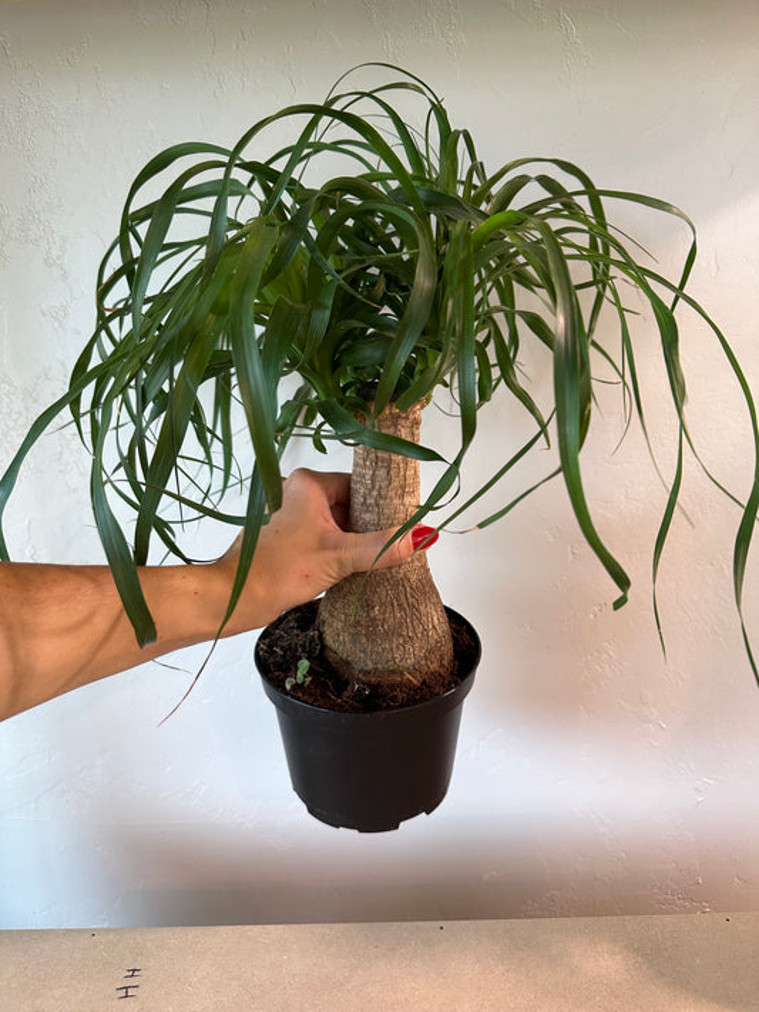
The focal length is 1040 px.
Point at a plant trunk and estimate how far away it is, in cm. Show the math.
Location: (393, 595)
Edge pixels: (388, 407), (388, 681)
Size in the image = 681 − 407 = 274 px
Actual size ≈ 20.0 cm
Distance from the camera = focal length × actual size ÷ size in the image = 1040 × 20.0 ÷ 274 = 75.9 cm
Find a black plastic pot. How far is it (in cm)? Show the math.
Location: (372, 755)
Edge pixels: (292, 775), (457, 729)
Size in the image = √((457 − 292)² + (775 − 729)²) = 171 px
Actual size ≈ 12.8 cm
Distance from the camera = focal length × actual size ÷ size in the image = 1040 × 12.8 ÷ 171 = 77.8 cm
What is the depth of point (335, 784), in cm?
78.3
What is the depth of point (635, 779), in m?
1.042
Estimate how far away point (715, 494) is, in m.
0.940
